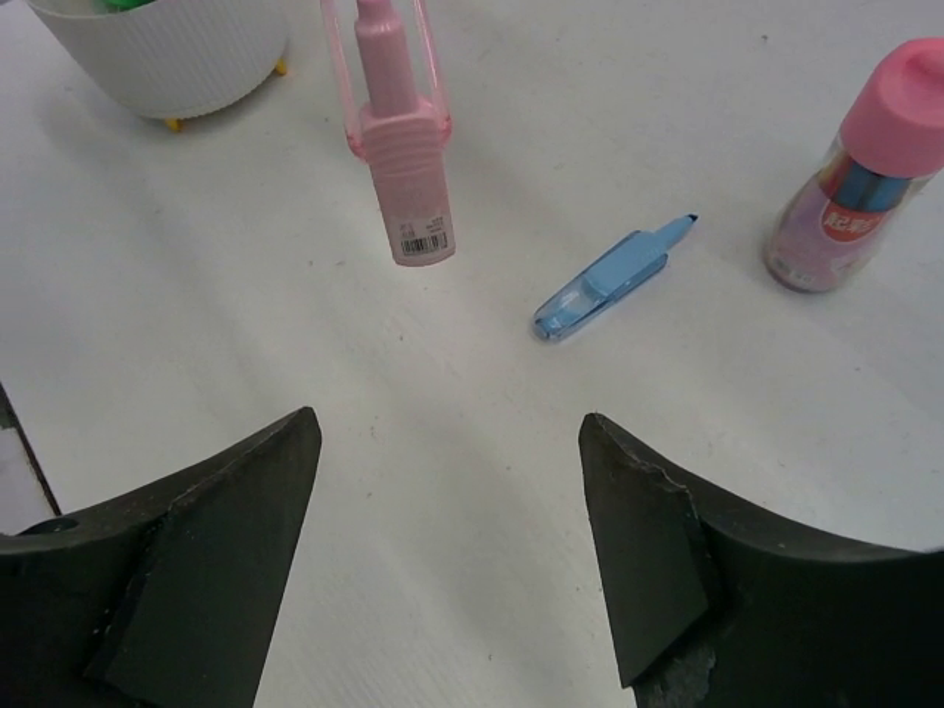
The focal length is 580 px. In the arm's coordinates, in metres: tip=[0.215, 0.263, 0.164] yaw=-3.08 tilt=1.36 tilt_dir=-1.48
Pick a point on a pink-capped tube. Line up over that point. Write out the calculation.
Pink-capped tube: at (863, 170)
Where the gripper would land: (494, 535)
Error right in the picture ≈ 0.162 m
Error up in the picture ≈ 0.126 m
Picture right, in the arm's axes = (cos(yaw), sin(yaw)) = (cos(-3.08), sin(-3.08)) = (-0.998, -0.062)
Picture up, in the arm's axes = (-sin(yaw), cos(yaw)) = (0.062, -0.998)
Move = error right × picture right + error up × picture up = 0.162 × (-0.998, -0.062) + 0.126 × (0.062, -0.998) = (-0.154, -0.136) m
Target = tip + move = (0.215, 0.263) + (-0.154, -0.136) = (0.061, 0.127) m
Length of the move = √((-0.154)² + (-0.136)²) = 0.205 m
Lined up to begin with (within 0.02 m)? 0.205 ≥ 0.02, so no
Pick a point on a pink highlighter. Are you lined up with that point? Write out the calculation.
Pink highlighter: at (387, 133)
Where the gripper would land: (494, 535)
Error right in the picture ≈ -0.010 m
Error up in the picture ≈ 0.060 m
Picture right, in the arm's axes = (cos(yaw), sin(yaw)) = (cos(-3.08), sin(-3.08)) = (-0.998, -0.062)
Picture up, in the arm's axes = (-sin(yaw), cos(yaw)) = (0.062, -0.998)
Move = error right × picture right + error up × picture up = -0.010 × (-0.998, -0.062) + 0.060 × (0.062, -0.998) = (0.014, -0.059) m
Target = tip + move = (0.215, 0.263) + (0.014, -0.059) = (0.229, 0.204) m
Length of the move = √(0.014² + (-0.059)²) = 0.061 m
Lined up (within 0.02 m)? 0.061 ≥ 0.02, so no
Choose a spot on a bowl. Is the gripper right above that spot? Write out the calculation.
Bowl: at (170, 59)
Where the gripper would land: (494, 535)
Error right in the picture ≈ -0.193 m
Error up in the picture ≈ 0.275 m
Picture right, in the arm's axes = (cos(yaw), sin(yaw)) = (cos(-3.08), sin(-3.08)) = (-0.998, -0.062)
Picture up, in the arm's axes = (-sin(yaw), cos(yaw)) = (0.062, -0.998)
Move = error right × picture right + error up × picture up = -0.193 × (-0.998, -0.062) + 0.275 × (0.062, -0.998) = (0.210, -0.262) m
Target = tip + move = (0.215, 0.263) + (0.210, -0.262) = (0.425, 0.001) m
Length of the move = √(0.210² + (-0.262)²) = 0.336 m
Lined up (within 0.02 m)? 0.336 ≥ 0.02, so no
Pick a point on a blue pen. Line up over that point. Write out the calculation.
Blue pen: at (612, 280)
Where the gripper would land: (494, 535)
Error right in the picture ≈ 0.067 m
Error up in the picture ≈ 0.130 m
Picture right, in the arm's axes = (cos(yaw), sin(yaw)) = (cos(-3.08), sin(-3.08)) = (-0.998, -0.062)
Picture up, in the arm's axes = (-sin(yaw), cos(yaw)) = (0.062, -0.998)
Move = error right × picture right + error up × picture up = 0.067 × (-0.998, -0.062) + 0.130 × (0.062, -0.998) = (-0.059, -0.134) m
Target = tip + move = (0.215, 0.263) + (-0.059, -0.134) = (0.156, 0.129) m
Length of the move = √((-0.059)² + (-0.134)²) = 0.146 m
Lined up to begin with (within 0.02 m)? 0.146 ≥ 0.02, so no
